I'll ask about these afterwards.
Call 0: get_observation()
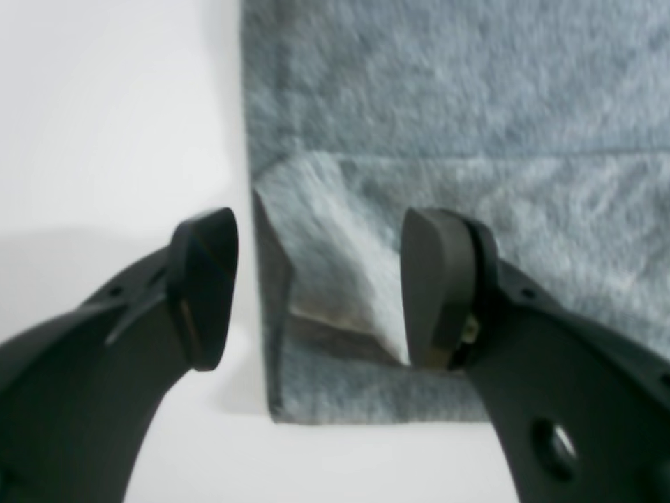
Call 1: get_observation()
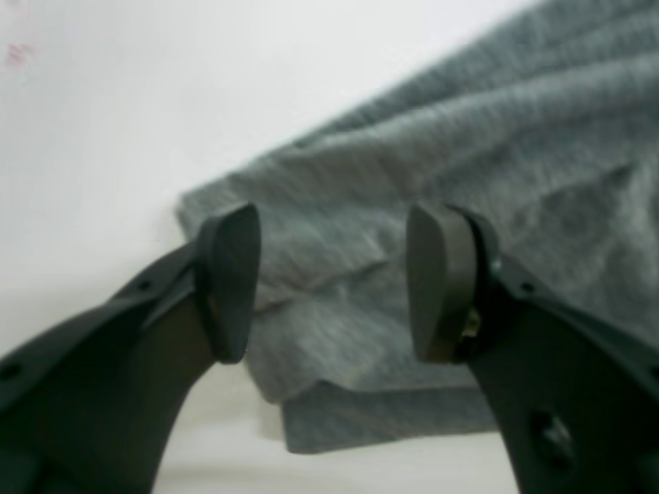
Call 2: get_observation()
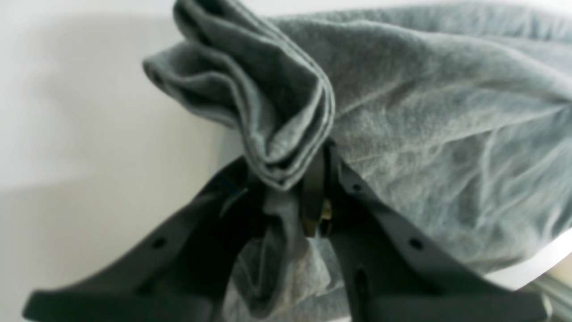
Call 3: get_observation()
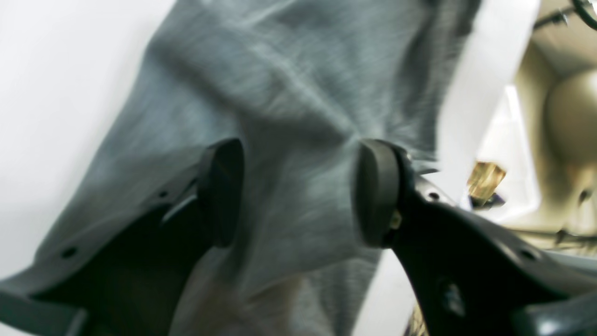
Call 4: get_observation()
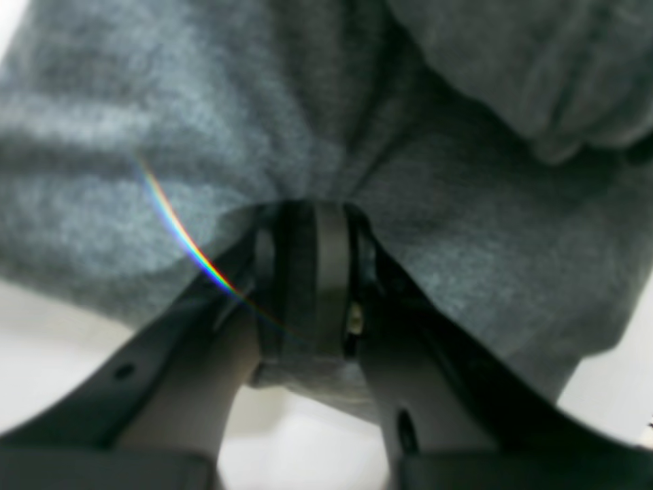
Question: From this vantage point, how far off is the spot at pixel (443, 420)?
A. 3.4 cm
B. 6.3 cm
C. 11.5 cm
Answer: B

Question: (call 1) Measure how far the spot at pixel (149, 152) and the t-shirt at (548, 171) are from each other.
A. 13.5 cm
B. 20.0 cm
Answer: B

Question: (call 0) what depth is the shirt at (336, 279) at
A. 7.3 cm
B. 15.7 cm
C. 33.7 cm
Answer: B

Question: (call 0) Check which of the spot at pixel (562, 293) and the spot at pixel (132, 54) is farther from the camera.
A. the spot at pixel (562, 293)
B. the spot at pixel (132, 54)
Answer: A

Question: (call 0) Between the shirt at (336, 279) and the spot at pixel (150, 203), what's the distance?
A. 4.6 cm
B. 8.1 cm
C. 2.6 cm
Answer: B

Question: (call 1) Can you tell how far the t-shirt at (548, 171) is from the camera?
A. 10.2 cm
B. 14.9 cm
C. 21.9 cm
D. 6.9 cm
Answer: B

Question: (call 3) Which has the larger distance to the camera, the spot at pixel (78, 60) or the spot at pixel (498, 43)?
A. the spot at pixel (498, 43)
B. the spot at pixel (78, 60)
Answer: A

